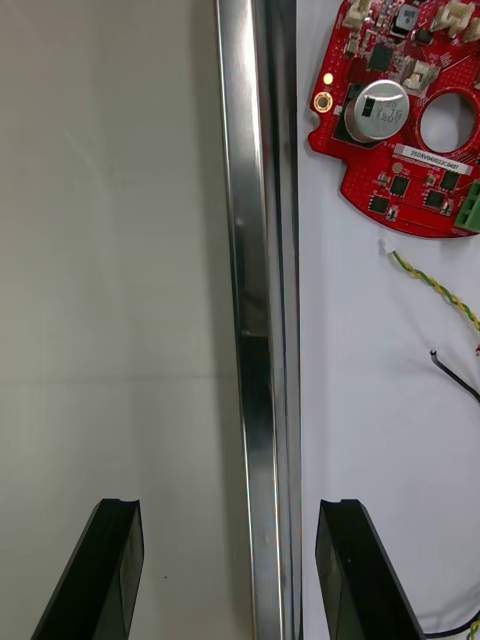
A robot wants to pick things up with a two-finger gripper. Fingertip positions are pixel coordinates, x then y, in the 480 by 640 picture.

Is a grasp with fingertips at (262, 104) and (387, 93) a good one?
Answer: No

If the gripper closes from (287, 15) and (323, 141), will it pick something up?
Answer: No

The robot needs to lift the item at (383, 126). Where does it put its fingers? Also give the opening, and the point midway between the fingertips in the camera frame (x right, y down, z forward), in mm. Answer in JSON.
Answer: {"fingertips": [[353, 51], [383, 172]], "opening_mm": 37, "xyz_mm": [44, -65, 125]}

